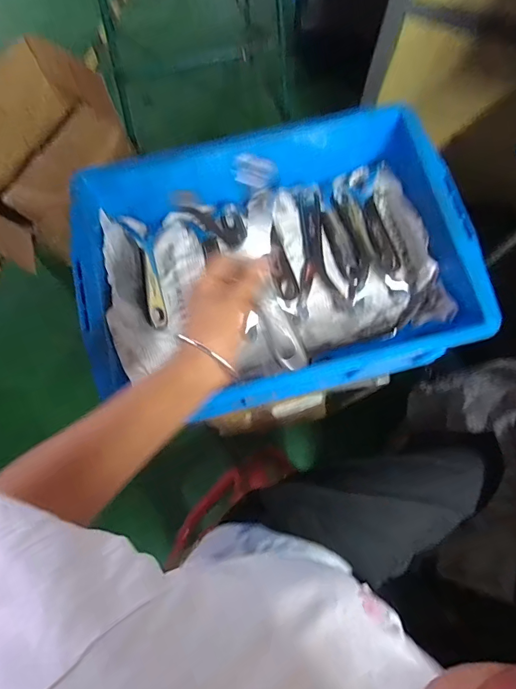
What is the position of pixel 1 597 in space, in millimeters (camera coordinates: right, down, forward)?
(-119, 117, 184)

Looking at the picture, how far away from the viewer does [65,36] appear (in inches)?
58.28

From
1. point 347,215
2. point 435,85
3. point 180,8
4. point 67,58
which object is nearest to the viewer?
point 347,215

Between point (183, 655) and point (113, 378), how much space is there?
36.0cm

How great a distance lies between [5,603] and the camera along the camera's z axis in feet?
0.584

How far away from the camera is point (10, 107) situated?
3.514 feet

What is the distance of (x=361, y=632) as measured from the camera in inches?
9.30

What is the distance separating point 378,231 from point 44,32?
1.658m

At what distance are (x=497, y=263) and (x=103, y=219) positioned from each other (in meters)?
0.942

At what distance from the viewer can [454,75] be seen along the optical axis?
89.5 centimetres

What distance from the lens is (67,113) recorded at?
1.117 m

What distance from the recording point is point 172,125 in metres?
1.448

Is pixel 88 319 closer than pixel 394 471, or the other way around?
pixel 88 319

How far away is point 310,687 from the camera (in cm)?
17.1

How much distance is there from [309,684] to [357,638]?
6.8 cm

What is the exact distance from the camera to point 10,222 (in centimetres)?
105.0

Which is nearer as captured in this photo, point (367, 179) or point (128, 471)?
point (128, 471)

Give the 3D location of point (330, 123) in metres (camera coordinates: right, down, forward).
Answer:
(0.114, -0.348, 0.630)

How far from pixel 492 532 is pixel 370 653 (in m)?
0.605

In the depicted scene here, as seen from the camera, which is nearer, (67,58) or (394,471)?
(394,471)

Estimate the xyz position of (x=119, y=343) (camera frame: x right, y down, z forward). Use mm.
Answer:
(-170, -1, 489)

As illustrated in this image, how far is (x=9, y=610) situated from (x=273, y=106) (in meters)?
1.448

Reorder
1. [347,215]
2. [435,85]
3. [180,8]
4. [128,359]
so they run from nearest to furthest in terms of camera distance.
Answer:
1. [128,359]
2. [347,215]
3. [435,85]
4. [180,8]
